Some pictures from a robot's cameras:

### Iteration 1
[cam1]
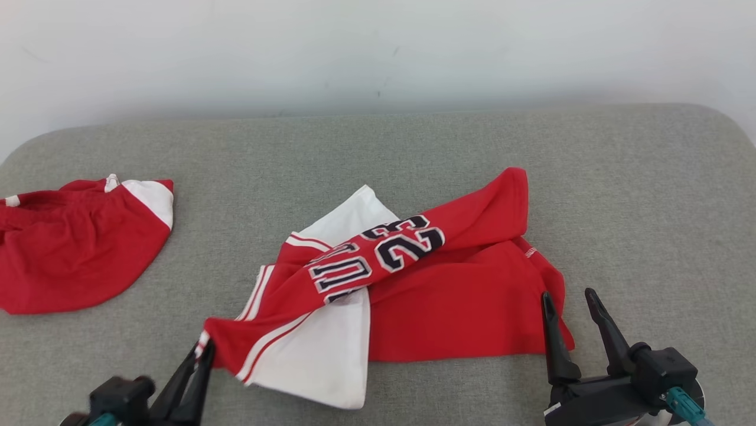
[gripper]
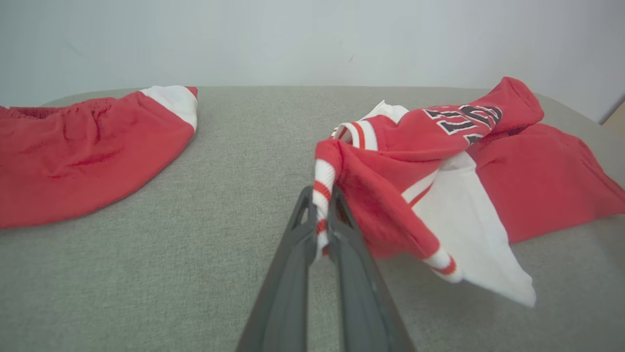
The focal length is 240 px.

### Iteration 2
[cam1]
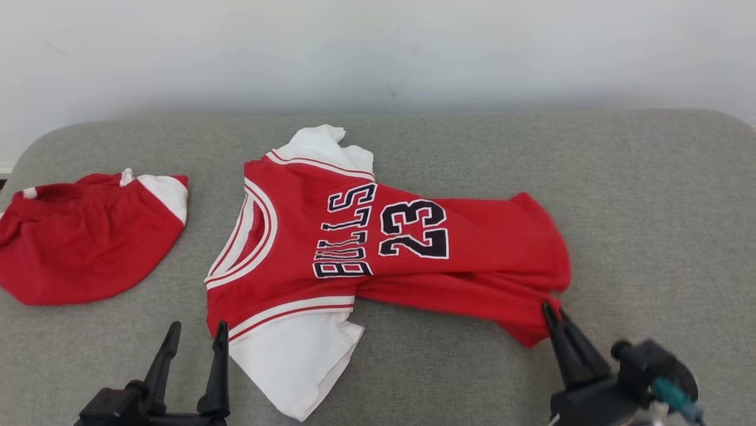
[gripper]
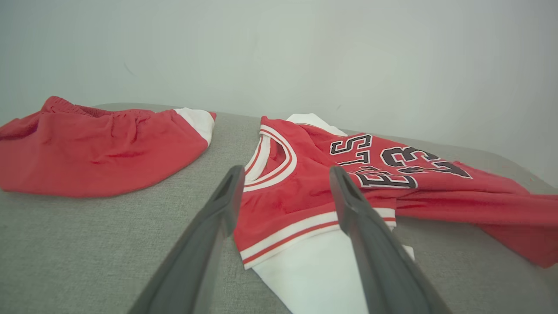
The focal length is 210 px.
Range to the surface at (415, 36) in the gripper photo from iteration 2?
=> 55.3 centimeters
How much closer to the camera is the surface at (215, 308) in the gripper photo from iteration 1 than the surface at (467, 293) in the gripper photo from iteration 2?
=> 4.4 centimeters
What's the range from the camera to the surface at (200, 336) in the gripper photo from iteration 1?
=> 14.2 centimeters
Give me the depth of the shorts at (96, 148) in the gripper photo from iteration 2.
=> 23.5 centimeters
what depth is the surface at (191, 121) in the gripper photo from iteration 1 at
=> 25.4 centimeters
